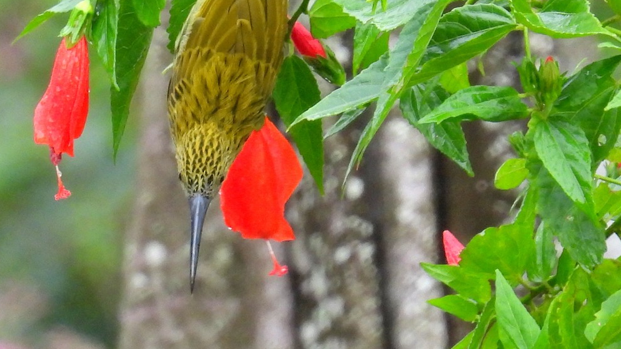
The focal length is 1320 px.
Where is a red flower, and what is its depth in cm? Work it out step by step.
Location: (65, 105)
Edge pixels: (55, 198), (82, 35)
Size in the image = √((82 - 55)² + (198 - 35)²) = 165 px
Actual size ≈ 5.8 cm
Distance = focal length · actual size / size in the image = 1320 · 5.8 / 165 = 46.4 cm
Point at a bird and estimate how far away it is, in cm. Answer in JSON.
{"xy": [230, 53], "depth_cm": 61.6}
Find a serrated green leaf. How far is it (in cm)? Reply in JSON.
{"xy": [127, 61], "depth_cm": 47.3}
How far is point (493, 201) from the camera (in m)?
0.785
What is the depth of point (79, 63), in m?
0.469
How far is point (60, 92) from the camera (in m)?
0.469
